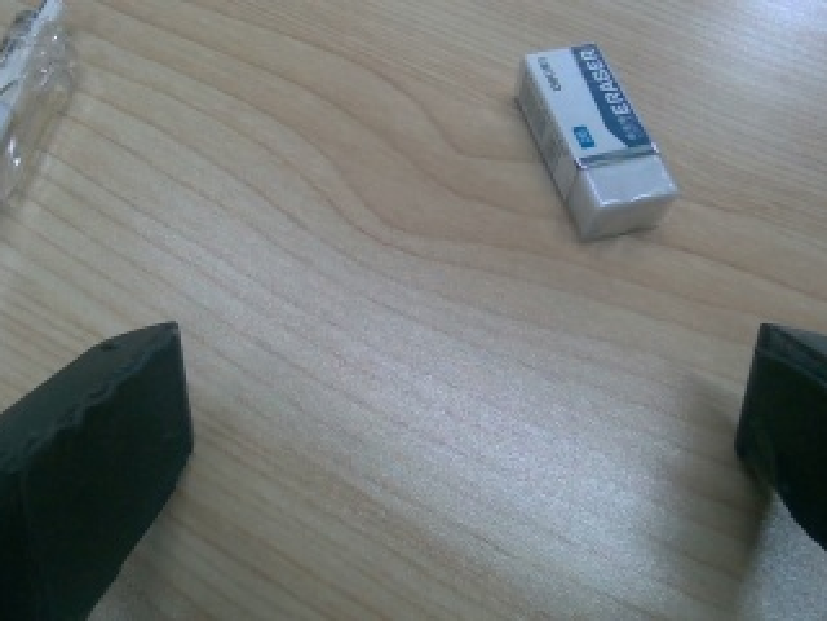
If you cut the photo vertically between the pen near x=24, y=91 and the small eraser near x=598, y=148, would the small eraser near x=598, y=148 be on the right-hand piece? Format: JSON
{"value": "yes"}
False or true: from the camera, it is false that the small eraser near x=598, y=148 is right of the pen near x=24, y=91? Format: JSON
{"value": "false"}
